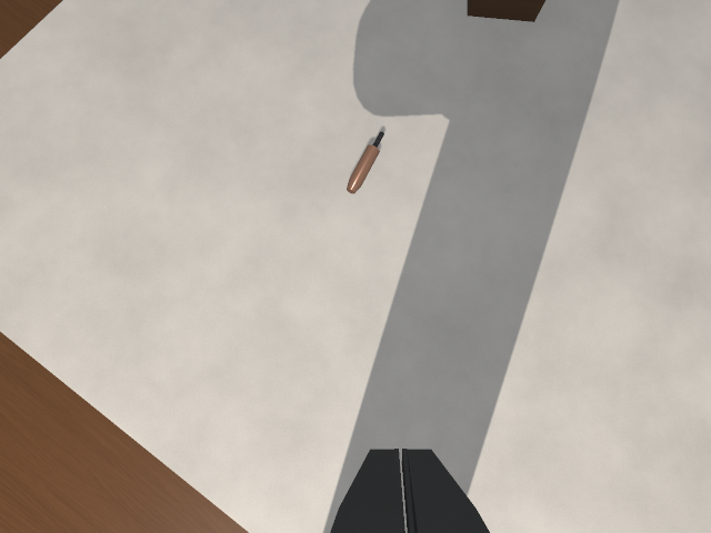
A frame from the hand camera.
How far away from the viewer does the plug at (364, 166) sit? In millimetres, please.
392 mm.

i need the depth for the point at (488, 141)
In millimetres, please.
412 mm.

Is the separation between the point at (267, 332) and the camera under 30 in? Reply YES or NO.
YES.

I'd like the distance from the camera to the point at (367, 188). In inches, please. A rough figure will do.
16 in.

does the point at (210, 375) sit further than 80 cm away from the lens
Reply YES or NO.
NO.

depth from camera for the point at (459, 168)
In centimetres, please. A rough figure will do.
41 cm.

